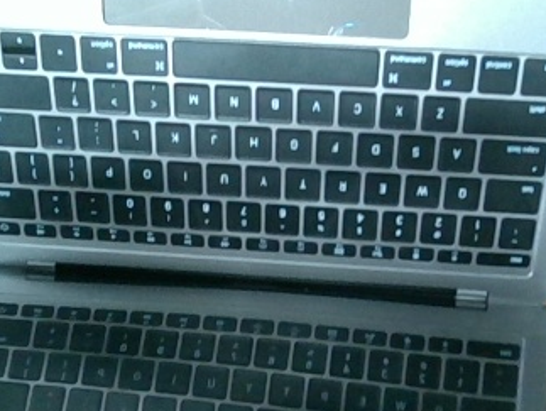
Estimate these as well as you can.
[request] In this picture, how far from the camera is the surface at column 76, row 21?
[reply] 302 millimeters
[request] Estimate how far the surface at column 98, row 398 lies from the surface at column 146, row 256 in the physical scene.
[reply] 175 millimeters
[request] Locate a keyboard and estimate the distance from the camera (mm). Don't guess: give "null" if it isn't shown.
[reply] column 262, row 147, 309 millimeters
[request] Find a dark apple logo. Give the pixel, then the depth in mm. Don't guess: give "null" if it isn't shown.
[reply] null
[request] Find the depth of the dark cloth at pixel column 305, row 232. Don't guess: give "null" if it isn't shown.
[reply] null
